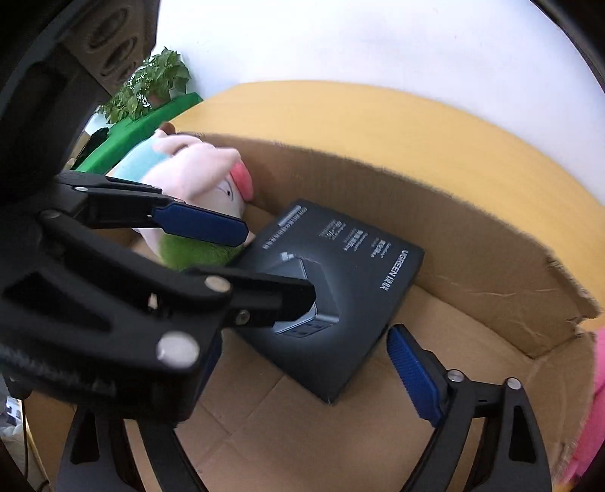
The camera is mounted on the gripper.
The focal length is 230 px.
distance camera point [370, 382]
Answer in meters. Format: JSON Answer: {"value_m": 0.129}
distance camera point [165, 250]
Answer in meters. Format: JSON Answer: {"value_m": 0.156}
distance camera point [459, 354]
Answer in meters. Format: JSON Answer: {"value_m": 0.126}
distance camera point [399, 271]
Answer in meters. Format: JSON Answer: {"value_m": 0.125}
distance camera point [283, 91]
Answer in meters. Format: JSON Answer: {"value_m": 0.505}
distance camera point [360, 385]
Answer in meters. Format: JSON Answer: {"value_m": 0.129}
